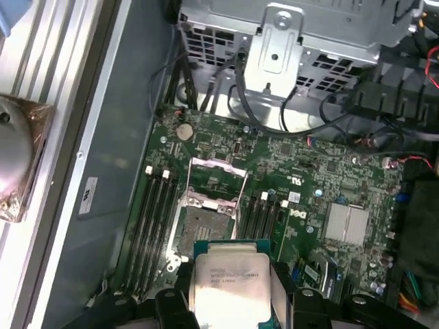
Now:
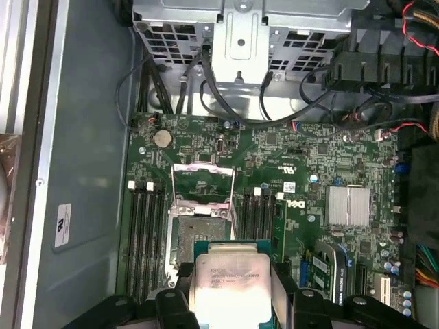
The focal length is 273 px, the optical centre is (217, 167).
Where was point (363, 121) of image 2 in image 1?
[373, 147]
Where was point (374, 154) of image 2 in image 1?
[379, 180]
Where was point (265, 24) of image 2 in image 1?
[300, 43]
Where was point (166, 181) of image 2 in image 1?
[180, 172]
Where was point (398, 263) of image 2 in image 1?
[384, 285]
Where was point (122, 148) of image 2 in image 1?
[145, 134]
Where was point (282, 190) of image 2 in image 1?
[287, 199]
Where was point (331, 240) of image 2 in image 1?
[325, 253]
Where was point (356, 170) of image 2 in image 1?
[359, 192]
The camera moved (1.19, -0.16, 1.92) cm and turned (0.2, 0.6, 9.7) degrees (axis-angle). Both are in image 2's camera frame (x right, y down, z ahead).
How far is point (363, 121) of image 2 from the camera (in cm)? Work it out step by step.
In image 1: (373, 147)
Lens distortion: small
Corrected for the turn = (373, 147) rotated by (-0.2, -0.6, -9.7) degrees = (364, 122)
Parallax in x = 364 - 363 = 1 px, too small to triangulate
Depth ≈ 30.2 cm
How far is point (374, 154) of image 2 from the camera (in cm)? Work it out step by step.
In image 1: (379, 180)
Lens distortion: small
Corrected for the turn = (379, 180) rotated by (-0.2, -0.6, -9.7) degrees = (375, 154)
Parallax in x = 375 - 374 = 1 px, too small to triangulate
Depth ≈ 30.3 cm
